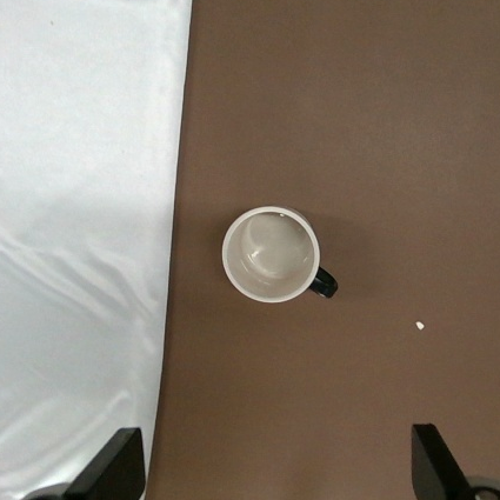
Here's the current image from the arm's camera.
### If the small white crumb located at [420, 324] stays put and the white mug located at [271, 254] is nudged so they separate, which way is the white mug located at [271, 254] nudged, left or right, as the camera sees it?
Left.

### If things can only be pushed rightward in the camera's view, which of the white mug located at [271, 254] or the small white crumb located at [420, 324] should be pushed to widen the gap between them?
The small white crumb.

